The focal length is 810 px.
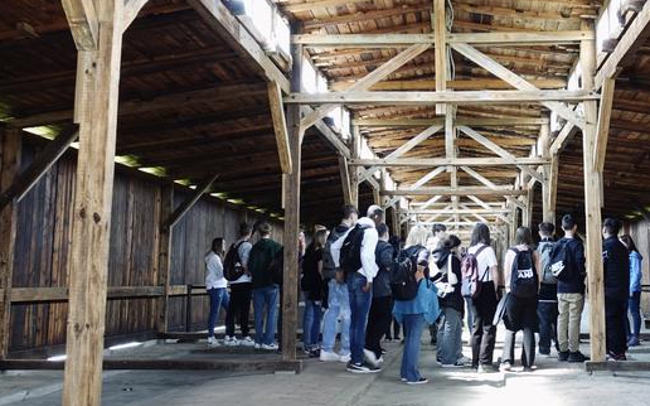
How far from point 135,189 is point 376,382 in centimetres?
723

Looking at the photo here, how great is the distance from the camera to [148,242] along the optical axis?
50.2ft

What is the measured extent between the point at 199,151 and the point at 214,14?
20.8ft

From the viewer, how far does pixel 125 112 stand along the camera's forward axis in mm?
10945

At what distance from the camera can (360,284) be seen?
30.7 ft

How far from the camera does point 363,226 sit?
9.39 metres

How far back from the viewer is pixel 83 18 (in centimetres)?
522

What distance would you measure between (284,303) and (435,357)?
9.01 ft

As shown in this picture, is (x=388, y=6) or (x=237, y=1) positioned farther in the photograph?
(x=388, y=6)

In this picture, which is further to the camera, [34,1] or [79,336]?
[34,1]

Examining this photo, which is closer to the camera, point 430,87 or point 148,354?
point 148,354

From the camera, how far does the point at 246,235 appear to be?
13.7m

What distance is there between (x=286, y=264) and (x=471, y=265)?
2.41 m

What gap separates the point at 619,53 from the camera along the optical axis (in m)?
9.14

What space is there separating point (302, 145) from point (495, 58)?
405 centimetres

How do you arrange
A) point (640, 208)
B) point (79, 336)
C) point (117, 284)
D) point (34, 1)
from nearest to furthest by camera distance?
1. point (79, 336)
2. point (34, 1)
3. point (117, 284)
4. point (640, 208)

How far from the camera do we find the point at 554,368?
32.4 feet

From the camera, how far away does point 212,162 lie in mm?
15184

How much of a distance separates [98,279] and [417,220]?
87.0 ft

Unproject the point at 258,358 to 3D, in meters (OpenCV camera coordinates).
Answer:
(-0.84, 2.03, 10.86)

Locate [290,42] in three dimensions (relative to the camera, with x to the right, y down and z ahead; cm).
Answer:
(-53, -249, 1255)

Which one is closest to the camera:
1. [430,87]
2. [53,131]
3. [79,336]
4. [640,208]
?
[79,336]

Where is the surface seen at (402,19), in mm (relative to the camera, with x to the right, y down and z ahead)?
(1331, -3159, 13742)
